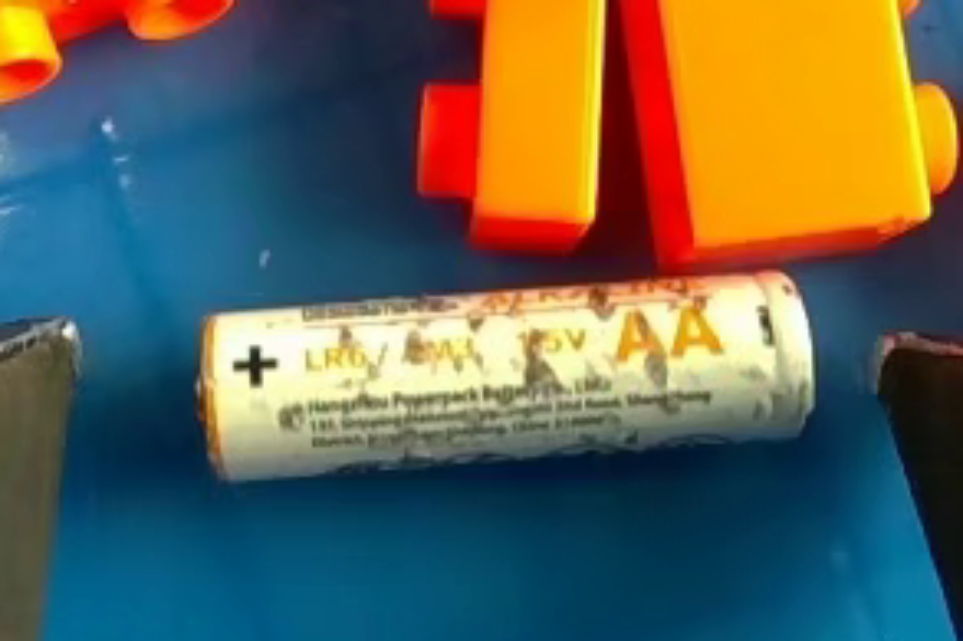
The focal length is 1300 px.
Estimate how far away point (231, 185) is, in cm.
11.6
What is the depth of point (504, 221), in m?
0.102
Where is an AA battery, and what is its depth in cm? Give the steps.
Pixel: (511, 376)
Opposite edges: (202, 399), (811, 352)
Span in pixels = √((811 − 202)² + (399 − 352)²) = 611 px
Real span ≈ 4.8 cm
Depth = focal length × real span ÷ span in pixels = 1300 × 4.8 ÷ 611 = 10.2 cm
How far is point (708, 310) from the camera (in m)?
0.102
